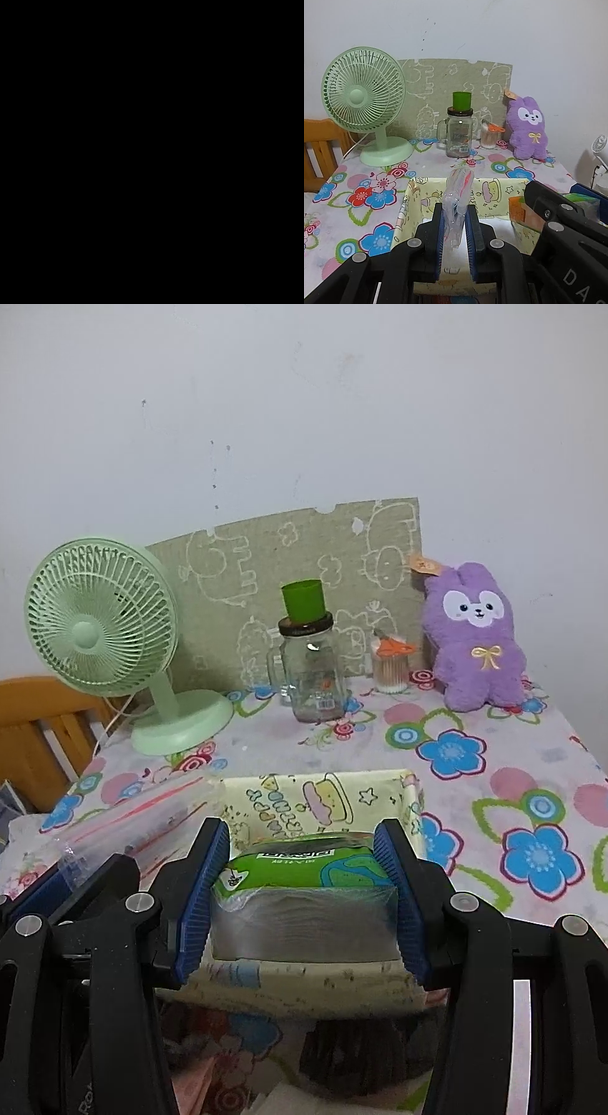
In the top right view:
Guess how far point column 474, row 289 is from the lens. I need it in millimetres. 170
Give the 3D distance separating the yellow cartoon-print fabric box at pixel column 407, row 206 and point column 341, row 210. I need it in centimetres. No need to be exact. 20
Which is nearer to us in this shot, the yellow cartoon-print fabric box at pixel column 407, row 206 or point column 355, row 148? yellow cartoon-print fabric box at pixel column 407, row 206
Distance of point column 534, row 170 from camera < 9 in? nope
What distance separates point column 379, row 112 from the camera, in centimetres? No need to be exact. 38
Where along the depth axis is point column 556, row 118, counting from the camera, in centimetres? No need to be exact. 64
